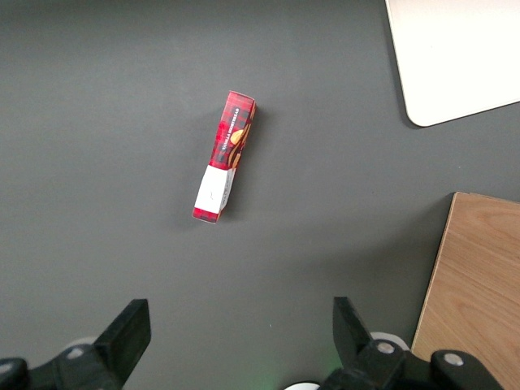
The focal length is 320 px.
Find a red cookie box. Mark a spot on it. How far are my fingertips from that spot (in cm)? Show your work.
Where the fingertips would meet: pixel (238, 300), depth ≈ 16.3 cm
Red cookie box: pixel (225, 154), depth ≈ 51.7 cm
Ahead = object depth − fingertip depth = 51.7 − 16.3 = 35.4 cm
Right of the fingertips ≈ -4.8 cm
Down from the fingertips ≈ -12.5 cm
Distance = √(ahead² + right² + down²) = √(35.4² + (-4.8)² + (-12.5)²) = 37.8 cm
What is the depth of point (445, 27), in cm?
55.7
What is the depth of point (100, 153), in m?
0.601
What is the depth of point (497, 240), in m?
0.487
